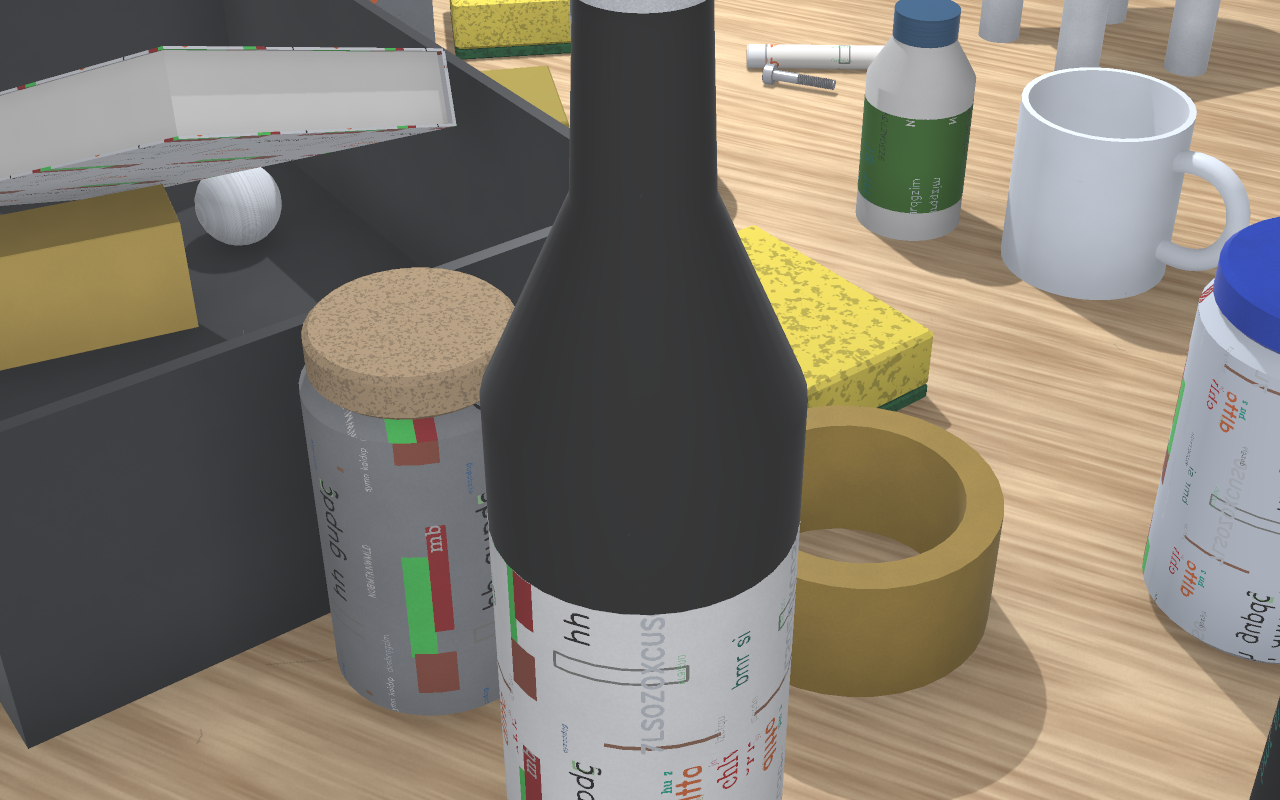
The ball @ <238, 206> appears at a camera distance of 79 cm.
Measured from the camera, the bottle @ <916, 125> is 79 cm away.
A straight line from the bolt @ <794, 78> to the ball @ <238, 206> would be 33 cm long.
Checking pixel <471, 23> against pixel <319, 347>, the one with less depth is pixel <319, 347>.
